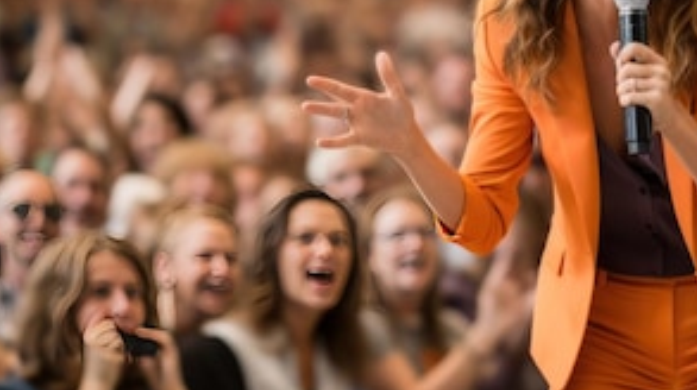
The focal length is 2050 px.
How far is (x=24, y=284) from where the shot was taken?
3.89 metres

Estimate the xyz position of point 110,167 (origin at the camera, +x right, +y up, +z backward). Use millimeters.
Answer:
(-664, 77, -5718)

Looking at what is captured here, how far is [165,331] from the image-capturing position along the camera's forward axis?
3.87m

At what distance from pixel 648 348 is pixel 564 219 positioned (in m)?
0.21

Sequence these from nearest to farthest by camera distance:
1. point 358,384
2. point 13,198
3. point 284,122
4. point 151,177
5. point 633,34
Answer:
point 633,34, point 13,198, point 358,384, point 151,177, point 284,122

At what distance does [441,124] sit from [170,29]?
4.96 metres

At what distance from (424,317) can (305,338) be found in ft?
1.67

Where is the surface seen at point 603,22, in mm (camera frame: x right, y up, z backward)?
(352, 238, -2819)

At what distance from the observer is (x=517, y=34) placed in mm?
2766

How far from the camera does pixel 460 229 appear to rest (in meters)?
2.76

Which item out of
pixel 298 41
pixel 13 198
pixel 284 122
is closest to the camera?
pixel 13 198

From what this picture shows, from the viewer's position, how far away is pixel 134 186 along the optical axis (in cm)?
550

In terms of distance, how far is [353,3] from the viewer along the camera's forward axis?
40.3 ft

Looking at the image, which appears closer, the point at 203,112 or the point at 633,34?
the point at 633,34

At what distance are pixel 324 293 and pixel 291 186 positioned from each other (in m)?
1.00

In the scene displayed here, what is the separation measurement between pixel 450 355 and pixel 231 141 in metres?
2.09

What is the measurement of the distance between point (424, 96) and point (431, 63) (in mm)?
1723

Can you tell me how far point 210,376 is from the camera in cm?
428

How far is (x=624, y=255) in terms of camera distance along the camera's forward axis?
283 centimetres

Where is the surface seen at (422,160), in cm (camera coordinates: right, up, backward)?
(10, 5, -267)

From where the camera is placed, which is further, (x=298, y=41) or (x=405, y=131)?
(x=298, y=41)

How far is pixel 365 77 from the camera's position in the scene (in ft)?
30.9

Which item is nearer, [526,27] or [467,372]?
[526,27]
